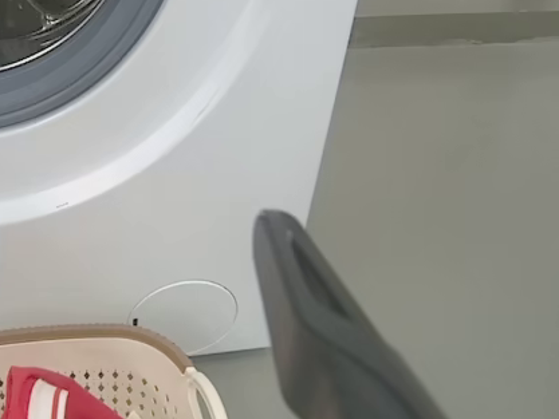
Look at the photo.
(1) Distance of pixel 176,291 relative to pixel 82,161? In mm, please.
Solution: 162 mm.
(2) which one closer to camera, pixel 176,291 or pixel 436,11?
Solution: Pixel 176,291.
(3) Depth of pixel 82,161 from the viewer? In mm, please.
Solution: 494 mm.
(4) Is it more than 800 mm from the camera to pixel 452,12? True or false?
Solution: True.
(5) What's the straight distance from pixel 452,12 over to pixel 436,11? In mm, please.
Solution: 30 mm.
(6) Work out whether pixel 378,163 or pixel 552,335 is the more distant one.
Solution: Pixel 378,163.
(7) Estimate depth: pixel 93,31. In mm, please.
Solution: 437 mm.
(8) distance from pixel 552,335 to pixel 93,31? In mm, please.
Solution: 596 mm.
